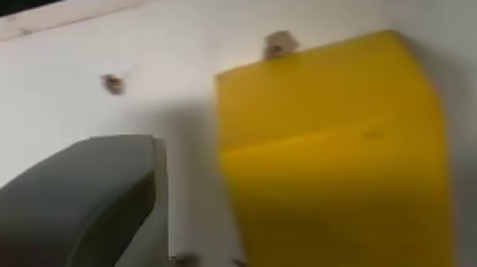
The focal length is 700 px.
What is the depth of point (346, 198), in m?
0.12
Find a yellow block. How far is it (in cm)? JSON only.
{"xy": [332, 131], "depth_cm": 11.5}
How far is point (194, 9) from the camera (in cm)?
14.7
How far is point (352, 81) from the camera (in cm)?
12.8
